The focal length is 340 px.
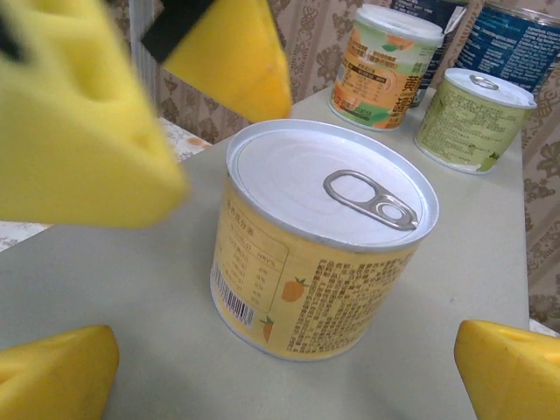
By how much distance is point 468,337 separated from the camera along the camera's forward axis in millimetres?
87

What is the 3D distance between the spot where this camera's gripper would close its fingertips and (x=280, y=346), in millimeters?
32

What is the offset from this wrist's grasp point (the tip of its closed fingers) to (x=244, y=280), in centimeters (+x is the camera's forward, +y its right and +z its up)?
(1.8, -1.4, 1.3)

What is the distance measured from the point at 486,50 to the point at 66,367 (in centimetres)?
37.8

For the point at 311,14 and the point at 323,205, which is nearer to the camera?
the point at 323,205

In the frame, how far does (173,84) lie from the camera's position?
0.904 m

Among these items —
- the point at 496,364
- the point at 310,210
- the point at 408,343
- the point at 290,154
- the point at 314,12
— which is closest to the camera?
the point at 496,364

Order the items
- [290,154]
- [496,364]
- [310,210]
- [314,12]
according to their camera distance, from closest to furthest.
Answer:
1. [496,364]
2. [310,210]
3. [290,154]
4. [314,12]

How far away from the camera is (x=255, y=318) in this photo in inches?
4.65

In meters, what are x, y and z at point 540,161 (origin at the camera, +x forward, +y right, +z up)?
(0.555, 0.423, 0.079)

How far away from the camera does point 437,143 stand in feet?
0.941

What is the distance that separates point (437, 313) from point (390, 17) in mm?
229

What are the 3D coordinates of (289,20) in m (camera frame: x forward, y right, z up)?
(0.667, 0.013, 0.372)

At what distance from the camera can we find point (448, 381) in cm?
13.5

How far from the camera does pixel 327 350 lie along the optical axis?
12.6 centimetres

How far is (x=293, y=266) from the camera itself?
0.096 meters

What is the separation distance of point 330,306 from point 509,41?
31.7 centimetres

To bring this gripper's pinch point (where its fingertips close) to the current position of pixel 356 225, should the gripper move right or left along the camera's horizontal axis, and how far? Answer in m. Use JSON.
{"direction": "right", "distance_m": 0.020}

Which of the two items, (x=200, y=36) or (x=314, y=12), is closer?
(x=200, y=36)

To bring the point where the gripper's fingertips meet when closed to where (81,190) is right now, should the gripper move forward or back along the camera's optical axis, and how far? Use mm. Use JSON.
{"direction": "back", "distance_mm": 37}

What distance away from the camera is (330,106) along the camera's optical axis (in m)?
0.329

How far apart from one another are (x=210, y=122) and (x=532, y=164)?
2.326ft

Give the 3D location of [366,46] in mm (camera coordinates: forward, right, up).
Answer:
(278, 68, 133)

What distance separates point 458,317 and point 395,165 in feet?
0.275

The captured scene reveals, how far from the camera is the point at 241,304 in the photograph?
0.119 m

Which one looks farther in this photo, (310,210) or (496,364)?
(310,210)

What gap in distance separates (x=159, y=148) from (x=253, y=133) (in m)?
0.067
